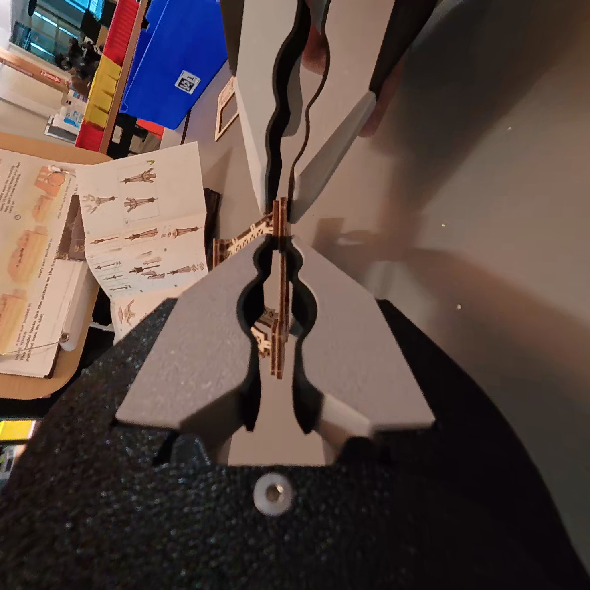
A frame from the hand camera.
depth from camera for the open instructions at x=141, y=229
roughly 37.2 cm
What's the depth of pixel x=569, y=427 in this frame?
roughly 11.8 cm
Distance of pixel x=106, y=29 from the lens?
roughly 358.6 cm
